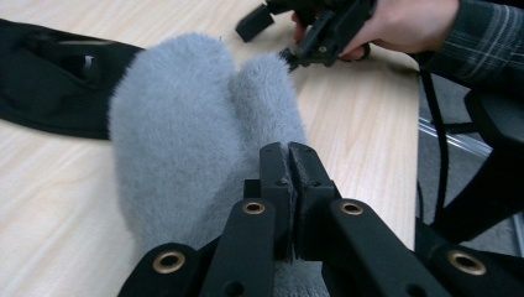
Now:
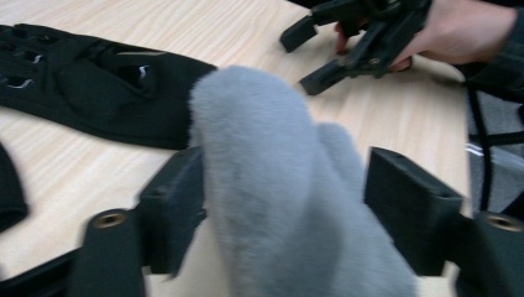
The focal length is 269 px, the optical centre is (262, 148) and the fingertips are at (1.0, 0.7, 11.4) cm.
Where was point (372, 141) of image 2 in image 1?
[325, 129]
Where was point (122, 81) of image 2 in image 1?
[65, 71]
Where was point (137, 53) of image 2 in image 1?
[81, 42]
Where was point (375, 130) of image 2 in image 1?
[329, 118]
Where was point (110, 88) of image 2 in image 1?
[51, 79]
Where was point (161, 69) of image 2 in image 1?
[106, 59]
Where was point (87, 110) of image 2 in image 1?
[24, 102]
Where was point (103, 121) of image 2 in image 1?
[43, 114]
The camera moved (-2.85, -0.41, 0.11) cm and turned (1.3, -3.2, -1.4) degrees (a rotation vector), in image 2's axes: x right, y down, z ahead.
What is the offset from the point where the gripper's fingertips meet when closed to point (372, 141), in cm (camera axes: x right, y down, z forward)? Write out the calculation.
Match in image 1: (325, 129)
Lens distortion: small
Without the rotation = (325, 129) rotated by (-1.3, 3.2, 1.4) degrees = (341, 137)
Shift in x = 341 − 372 = -31 px
Pixels from centre = 341 − 262 = 79 px
Depth = (focal length × move right − pixels from centre × move ahead) ÷ shift = (269 × (-2.85) − 79 × 0.11) ÷ (-31) = (-766.65 − 8.69) ÷ (-31) = -775.34 ÷ (-31) = 25.0 cm
Right of the camera = (x − centre x) × depth ÷ focal length = (372 − 262) × 25.0 ÷ 269 = 10.2 cm
Down from the camera = (y − centre y) × depth ÷ focal length = (141 − 148) × 25.0 ÷ 269 = -0.7 cm
From the fingertips = (right, down, depth) − fingertips = (10.2, -0.7, 25.0) − (1.0, 0.7, 11.4) = (9.2, -1.4, 13.6) cm
Between the fingers? no
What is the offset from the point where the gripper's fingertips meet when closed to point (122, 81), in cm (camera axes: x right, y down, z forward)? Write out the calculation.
Match in image 1: (65, 71)
Lens distortion: small
Without the rotation = (65, 71) rotated by (-1.3, 3.2, 1.4) degrees = (90, 76)
Shift in x = 90 − 122 = -32 px
Pixels from centre = 90 − 262 = -172 px
Depth = (focal length × move right − pixels from centre × move ahead) ÷ shift = (269 × (-2.85) − (-172) × 0.11) ÷ (-32) = (-766.65 − (-18.92)) ÷ (-32) = -747.73 ÷ (-32) = 23.4 cm
Right of the camera = (x − centre x) × depth ÷ focal length = (122 − 262) × 23.4 ÷ 269 = -12.2 cm
Down from the camera = (y − centre y) × depth ÷ focal length = (81 − 148) × 23.4 ÷ 269 = -5.8 cm
From the fingertips = (right, down, depth) − fingertips = (-12.2, -5.8, 23.4) − (1.0, 0.7, 11.4) = (-13.2, -6.5, 12.0) cm
Between the fingers? no
